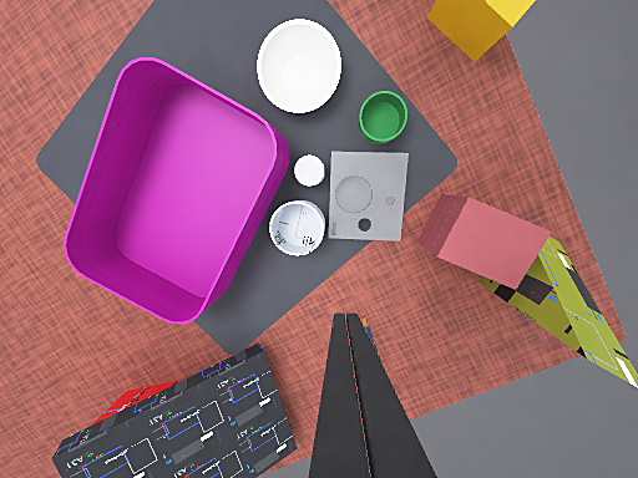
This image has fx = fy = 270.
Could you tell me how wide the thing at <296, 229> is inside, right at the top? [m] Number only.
0.064
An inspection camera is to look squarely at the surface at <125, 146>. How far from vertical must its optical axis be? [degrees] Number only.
90
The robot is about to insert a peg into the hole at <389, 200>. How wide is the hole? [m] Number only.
0.012
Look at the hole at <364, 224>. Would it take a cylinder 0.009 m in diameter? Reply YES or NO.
YES.
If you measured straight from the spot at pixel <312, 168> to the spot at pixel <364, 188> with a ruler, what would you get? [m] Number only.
0.076
